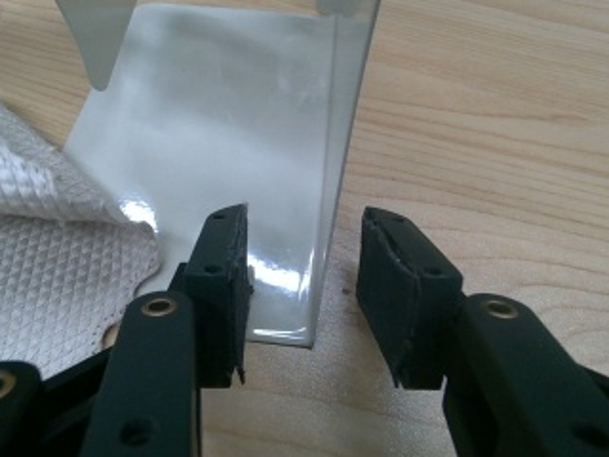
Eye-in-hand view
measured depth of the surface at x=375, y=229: 88 mm.
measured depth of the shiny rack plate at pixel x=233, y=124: 139 mm.
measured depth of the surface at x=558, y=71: 160 mm.
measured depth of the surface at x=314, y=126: 141 mm.
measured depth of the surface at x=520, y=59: 163 mm.
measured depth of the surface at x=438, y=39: 167 mm.
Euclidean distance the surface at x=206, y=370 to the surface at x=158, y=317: 16 mm.
